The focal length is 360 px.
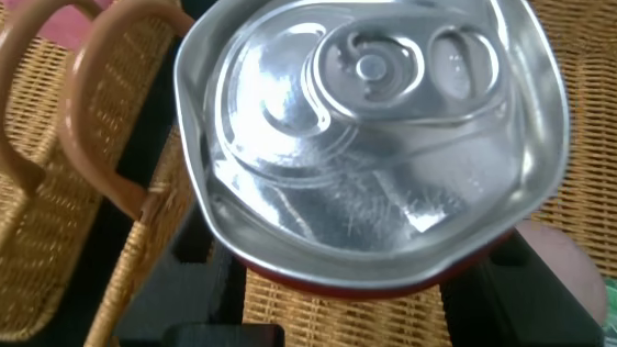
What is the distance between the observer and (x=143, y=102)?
0.962 ft

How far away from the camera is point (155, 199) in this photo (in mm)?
191

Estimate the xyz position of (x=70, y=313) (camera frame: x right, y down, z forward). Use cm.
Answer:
(-15.9, 9.3, 23.7)

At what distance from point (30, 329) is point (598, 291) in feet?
1.069

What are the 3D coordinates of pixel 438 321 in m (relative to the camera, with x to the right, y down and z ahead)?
(0.079, 0.090, 0.217)

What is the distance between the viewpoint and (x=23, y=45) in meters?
0.167

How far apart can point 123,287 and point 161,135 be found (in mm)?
141

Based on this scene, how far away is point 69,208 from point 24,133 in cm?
10.4

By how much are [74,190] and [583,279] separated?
0.974ft

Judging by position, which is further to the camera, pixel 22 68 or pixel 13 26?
pixel 22 68

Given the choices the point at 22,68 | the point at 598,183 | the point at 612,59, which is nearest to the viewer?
the point at 598,183

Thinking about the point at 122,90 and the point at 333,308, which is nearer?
the point at 333,308

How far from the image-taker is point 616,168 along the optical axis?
239 millimetres

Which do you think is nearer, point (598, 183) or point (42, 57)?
point (598, 183)

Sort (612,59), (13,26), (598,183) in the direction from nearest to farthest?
1. (13,26)
2. (598,183)
3. (612,59)

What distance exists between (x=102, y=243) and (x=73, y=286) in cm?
3.3

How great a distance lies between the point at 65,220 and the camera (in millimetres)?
234

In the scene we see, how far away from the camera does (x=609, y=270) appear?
219 mm

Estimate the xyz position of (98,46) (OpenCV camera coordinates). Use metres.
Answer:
(-0.094, -0.057, 0.158)

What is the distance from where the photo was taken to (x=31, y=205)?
20.3 centimetres

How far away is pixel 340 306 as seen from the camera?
0.224 meters

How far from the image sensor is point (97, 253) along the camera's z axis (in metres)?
0.251

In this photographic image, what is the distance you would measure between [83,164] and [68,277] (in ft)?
0.428
